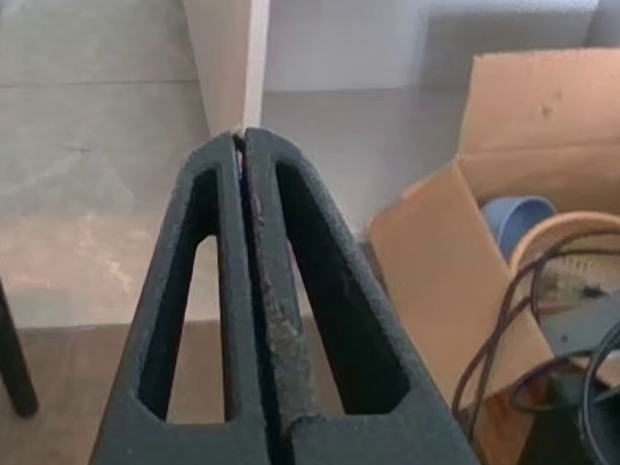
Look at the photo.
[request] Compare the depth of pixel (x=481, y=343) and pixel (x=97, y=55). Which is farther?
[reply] pixel (x=97, y=55)
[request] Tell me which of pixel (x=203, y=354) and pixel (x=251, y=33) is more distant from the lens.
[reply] pixel (x=203, y=354)
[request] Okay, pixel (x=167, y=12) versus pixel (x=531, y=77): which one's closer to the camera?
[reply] pixel (x=531, y=77)
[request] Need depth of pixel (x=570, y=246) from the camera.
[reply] around 90.9 cm
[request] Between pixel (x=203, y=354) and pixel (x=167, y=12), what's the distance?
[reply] around 86.2 cm
